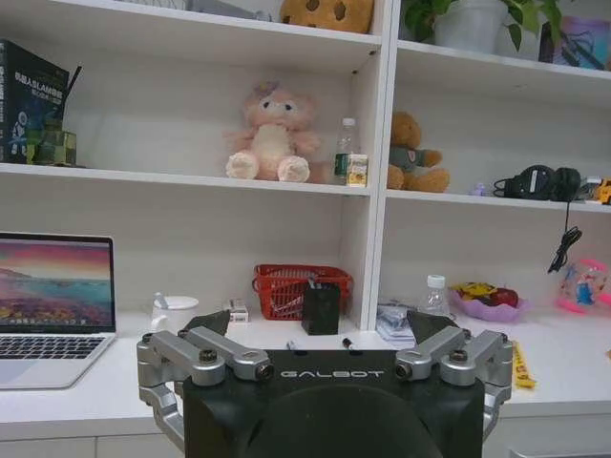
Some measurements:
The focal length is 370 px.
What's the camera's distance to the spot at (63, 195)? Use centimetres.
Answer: 98.9
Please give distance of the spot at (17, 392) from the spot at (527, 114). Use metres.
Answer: 1.452
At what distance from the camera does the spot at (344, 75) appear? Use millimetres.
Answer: 1059
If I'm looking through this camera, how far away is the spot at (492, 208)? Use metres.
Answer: 1.189
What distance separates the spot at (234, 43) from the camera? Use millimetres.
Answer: 880
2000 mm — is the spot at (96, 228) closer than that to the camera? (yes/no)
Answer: Yes
